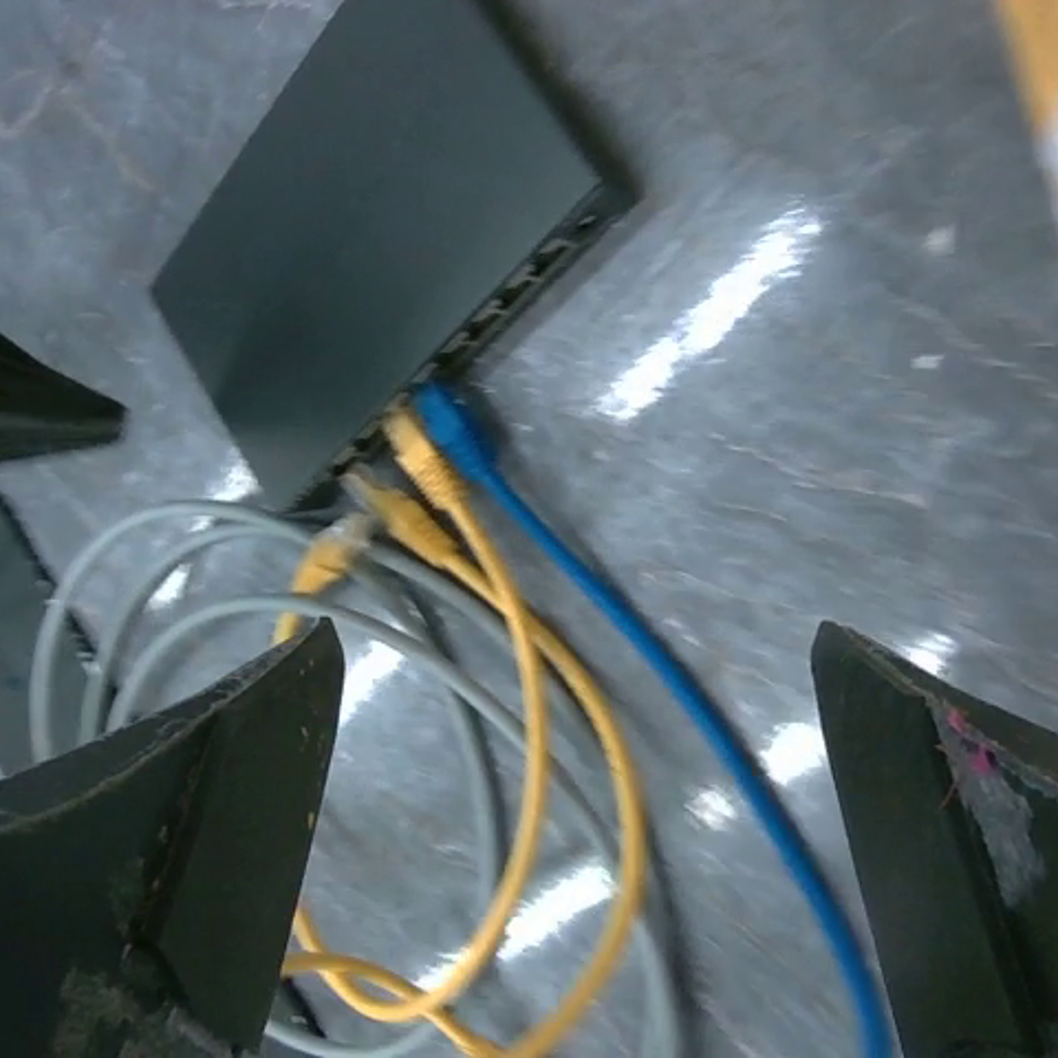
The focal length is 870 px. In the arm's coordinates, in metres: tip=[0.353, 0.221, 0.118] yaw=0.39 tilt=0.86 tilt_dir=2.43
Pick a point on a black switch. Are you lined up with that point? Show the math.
Black switch: at (362, 210)
Spot straight below the gripper: (754, 563)
Offset right in the picture ≈ -0.114 m
Offset up in the picture ≈ 0.103 m
Picture right, in the arm's axes = (cos(yaw), sin(yaw)) = (cos(0.39), sin(0.39)) = (0.925, 0.380)
Picture up, in the arm's axes = (-sin(yaw), cos(yaw)) = (-0.380, 0.925)
Move = offset right × picture right + offset up × picture up = -0.114 × (0.925, 0.380) + 0.103 × (-0.380, 0.925) = (-0.145, 0.052) m
Goal = tip + move = (0.353, 0.221) + (-0.145, 0.052) = (0.208, 0.273) m
Distance to move = √((-0.145)² + 0.052²) = 0.154 m
Lined up (within 0.02 m)? 0.154 ≥ 0.02, so no
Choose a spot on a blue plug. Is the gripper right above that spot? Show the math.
Blue plug: at (444, 419)
Spot straight below the gripper: (754, 563)
Offset right in the picture ≈ -0.094 m
Offset up in the picture ≈ 0.040 m
Picture right, in the arm's axes = (cos(yaw), sin(yaw)) = (cos(0.39), sin(0.39)) = (0.925, 0.380)
Picture up, in the arm's axes = (-sin(yaw), cos(yaw)) = (-0.380, 0.925)
Move = offset right × picture right + offset up × picture up = -0.094 × (0.925, 0.380) + 0.040 × (-0.380, 0.925) = (-0.102, 0.001) m
Goal = tip + move = (0.353, 0.221) + (-0.102, 0.001) = (0.251, 0.222) m
Distance to move = √((-0.102)² + 0.001²) = 0.102 m
Lined up (within 0.02 m)? 0.102 ≥ 0.02, so no
